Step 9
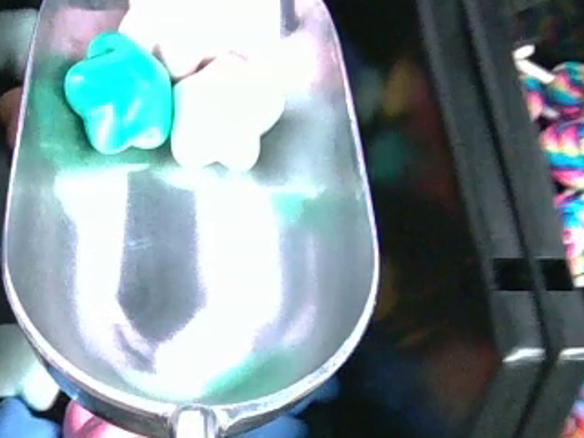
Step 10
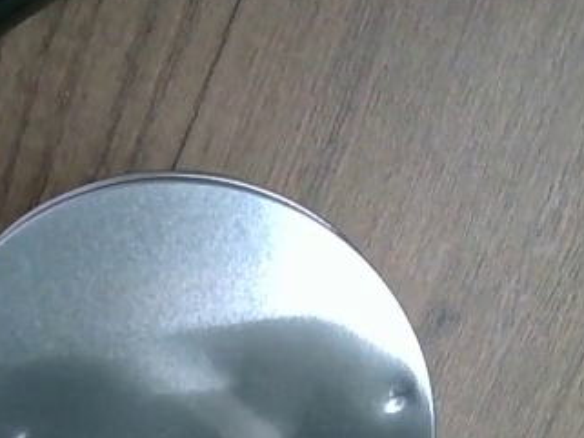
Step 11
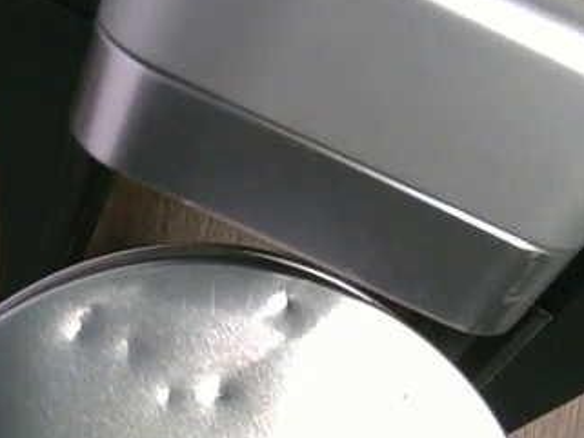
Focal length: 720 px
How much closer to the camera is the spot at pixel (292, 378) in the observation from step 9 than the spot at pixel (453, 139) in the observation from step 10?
11.6 centimeters
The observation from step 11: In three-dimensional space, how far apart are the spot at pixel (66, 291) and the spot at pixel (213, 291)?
1.6 centimeters
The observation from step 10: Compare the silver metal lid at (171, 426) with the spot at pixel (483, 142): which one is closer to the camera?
The silver metal lid at (171, 426)
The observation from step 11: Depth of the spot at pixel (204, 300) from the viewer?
7.7 centimeters
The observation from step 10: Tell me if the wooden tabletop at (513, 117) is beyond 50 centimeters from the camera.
No
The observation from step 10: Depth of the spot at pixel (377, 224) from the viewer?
21.6 centimeters
